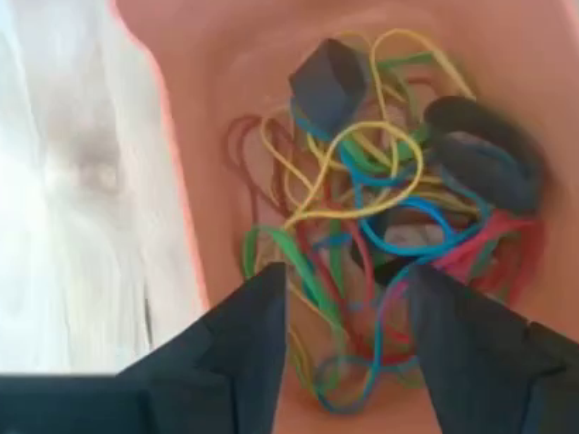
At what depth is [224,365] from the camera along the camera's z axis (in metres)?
0.064

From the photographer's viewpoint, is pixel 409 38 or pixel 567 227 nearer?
pixel 567 227

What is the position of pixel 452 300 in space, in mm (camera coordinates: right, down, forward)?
(30, 15, 84)

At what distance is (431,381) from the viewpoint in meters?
0.091

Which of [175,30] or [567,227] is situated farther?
[175,30]

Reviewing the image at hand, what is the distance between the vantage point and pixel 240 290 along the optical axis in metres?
0.087

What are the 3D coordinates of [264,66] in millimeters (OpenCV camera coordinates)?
(-12, -73, 224)

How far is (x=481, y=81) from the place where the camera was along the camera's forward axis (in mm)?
197

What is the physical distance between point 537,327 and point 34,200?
0.802 ft

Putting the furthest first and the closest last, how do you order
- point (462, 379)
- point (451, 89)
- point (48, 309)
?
1. point (48, 309)
2. point (451, 89)
3. point (462, 379)

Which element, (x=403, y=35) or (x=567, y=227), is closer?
(x=567, y=227)

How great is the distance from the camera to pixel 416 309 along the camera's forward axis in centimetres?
9.9

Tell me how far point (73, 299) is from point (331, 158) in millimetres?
147

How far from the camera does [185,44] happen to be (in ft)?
0.653

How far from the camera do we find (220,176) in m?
0.216

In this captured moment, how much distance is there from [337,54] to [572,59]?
3.57 inches

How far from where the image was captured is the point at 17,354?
9.13 inches

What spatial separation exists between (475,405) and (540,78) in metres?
0.125

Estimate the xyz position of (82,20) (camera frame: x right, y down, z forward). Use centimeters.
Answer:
(-11.5, -10.9, 25.2)

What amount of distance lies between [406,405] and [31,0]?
0.942 ft

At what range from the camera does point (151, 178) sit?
23.3cm

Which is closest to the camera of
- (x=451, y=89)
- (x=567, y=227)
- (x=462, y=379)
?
(x=462, y=379)

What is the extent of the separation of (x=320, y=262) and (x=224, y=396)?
14.3 cm
